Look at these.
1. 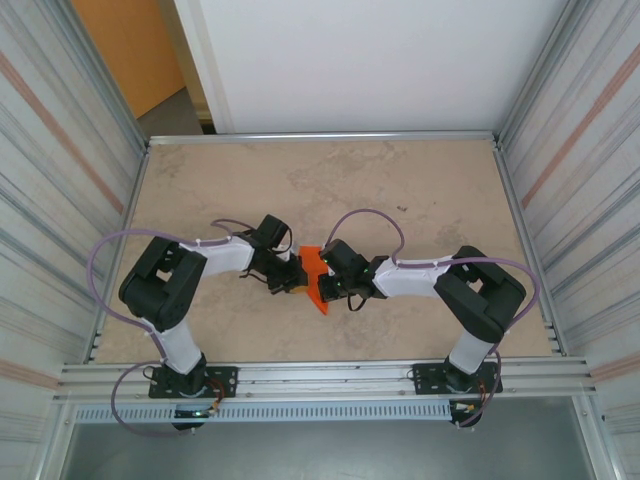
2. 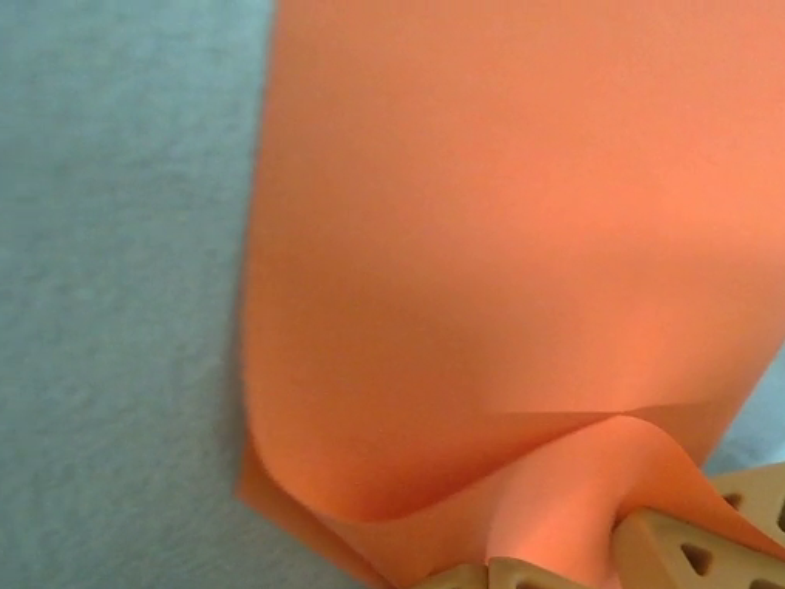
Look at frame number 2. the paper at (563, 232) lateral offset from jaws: Right 0.3 inches
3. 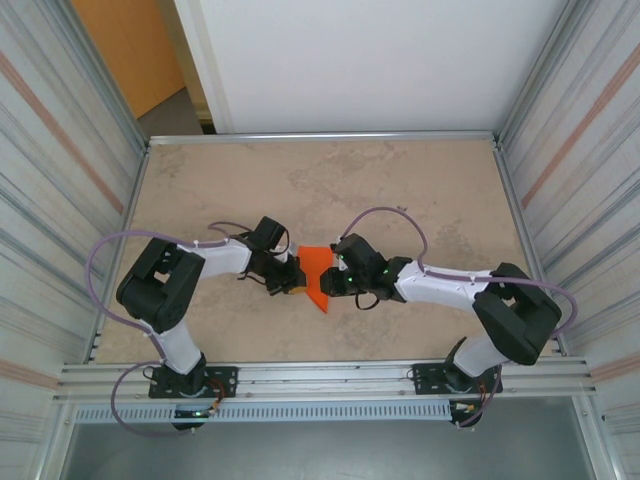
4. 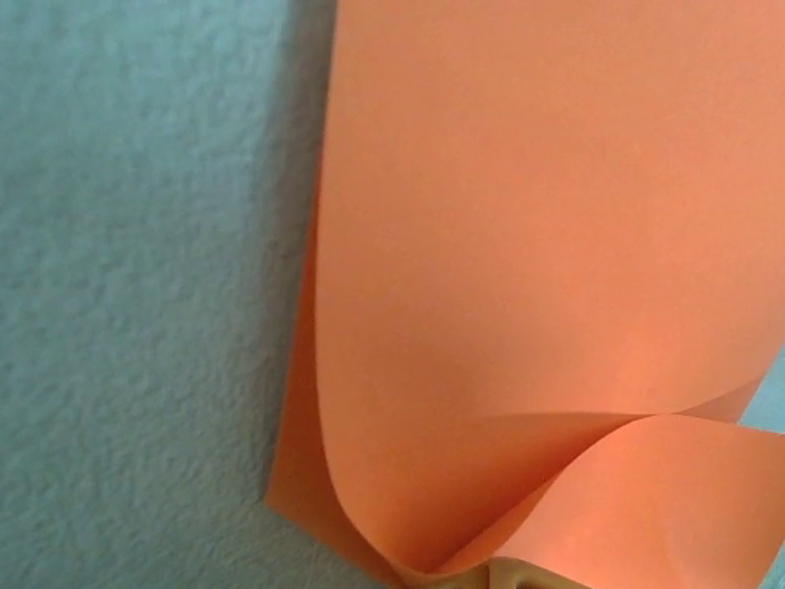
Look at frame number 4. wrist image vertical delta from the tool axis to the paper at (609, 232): Up 2.2 inches
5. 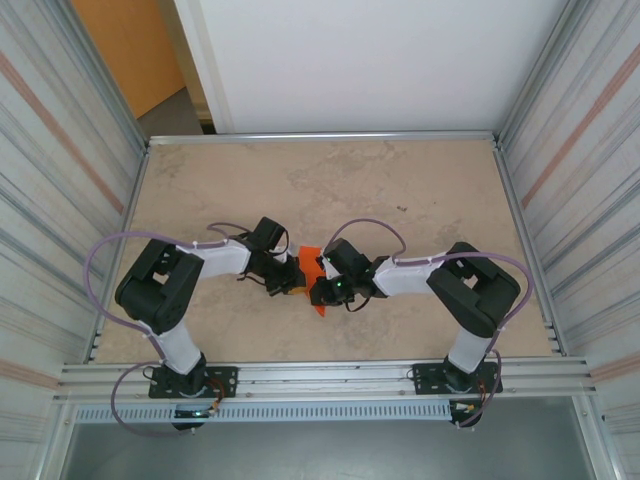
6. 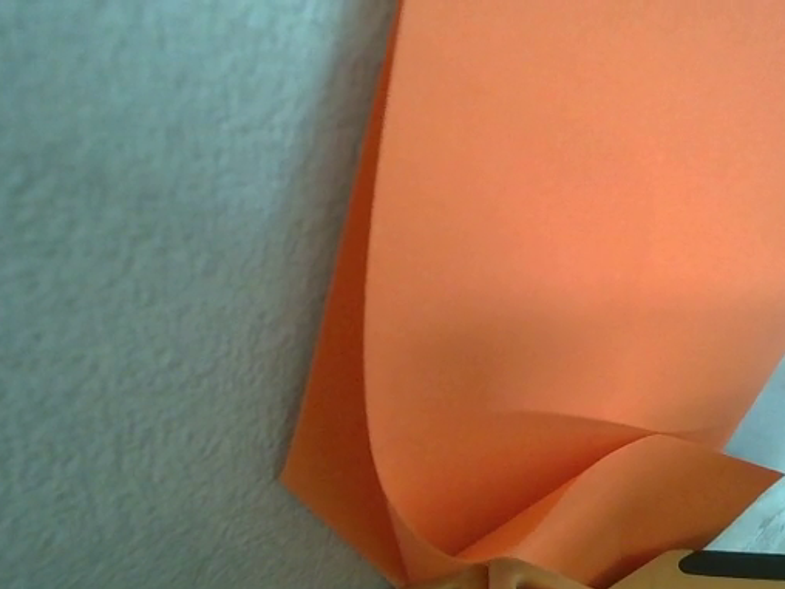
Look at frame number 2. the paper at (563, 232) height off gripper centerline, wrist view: Up 2.2 inches
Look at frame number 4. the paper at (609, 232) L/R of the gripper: Right
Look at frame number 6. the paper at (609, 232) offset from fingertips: Right 0.6 inches, up 2.2 inches and forward 0.1 inches
